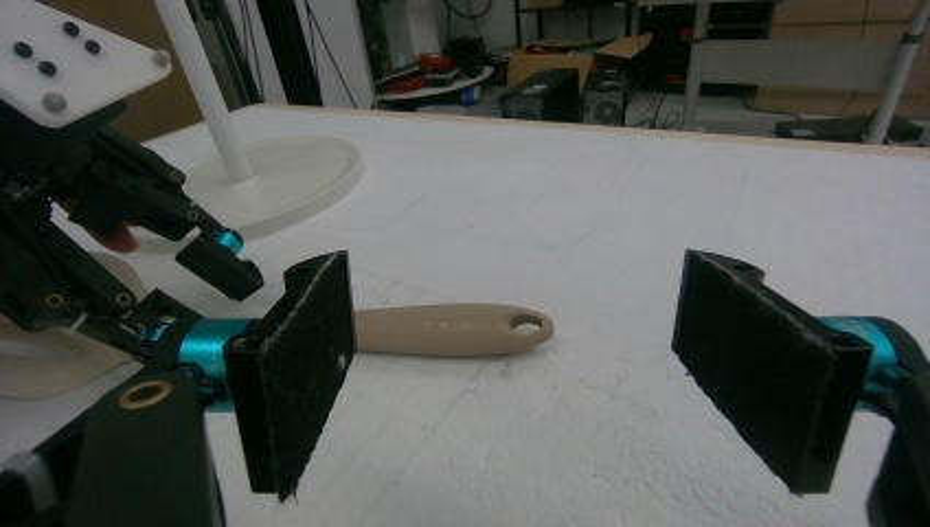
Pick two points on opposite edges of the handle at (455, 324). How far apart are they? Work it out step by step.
Physical size ≈ 2.2 cm
Edges: (455, 304), (455, 354)
Size in the image = 354 - 304 = 50 px
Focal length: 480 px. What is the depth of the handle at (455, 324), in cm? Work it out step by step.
Depth = focal length × physical size / size in the image = 480 × 2.2 / 50 = 21.1 cm
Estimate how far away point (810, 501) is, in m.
0.144
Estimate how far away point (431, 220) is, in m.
0.328
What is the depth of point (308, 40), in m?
1.395
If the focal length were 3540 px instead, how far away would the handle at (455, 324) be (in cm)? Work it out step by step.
Depth = focal length × physical size / size in the image = 3540 × 2.2 / 50 = 155.8 cm
